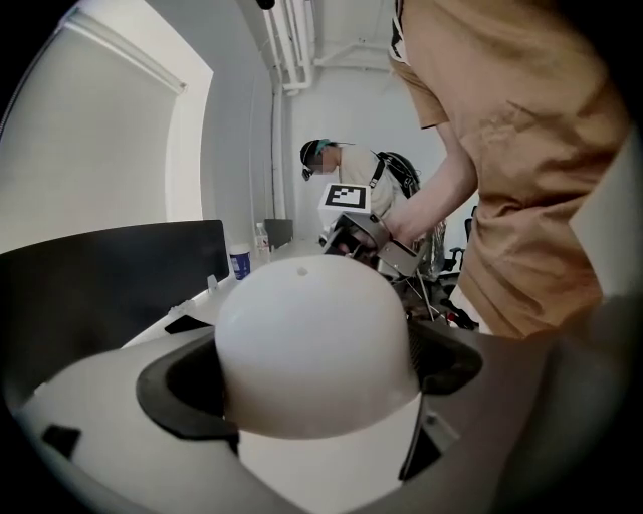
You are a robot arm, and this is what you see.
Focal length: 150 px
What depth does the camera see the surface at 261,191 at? 1.18 meters
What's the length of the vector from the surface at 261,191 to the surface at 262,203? 0.10 meters
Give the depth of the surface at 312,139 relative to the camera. 1.72 meters
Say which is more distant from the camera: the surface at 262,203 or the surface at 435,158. The surface at 435,158
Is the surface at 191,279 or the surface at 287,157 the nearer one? The surface at 191,279
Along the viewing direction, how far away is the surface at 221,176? 0.63 meters
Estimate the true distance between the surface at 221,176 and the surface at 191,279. 0.55 meters
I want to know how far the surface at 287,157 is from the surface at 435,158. 2.02 meters
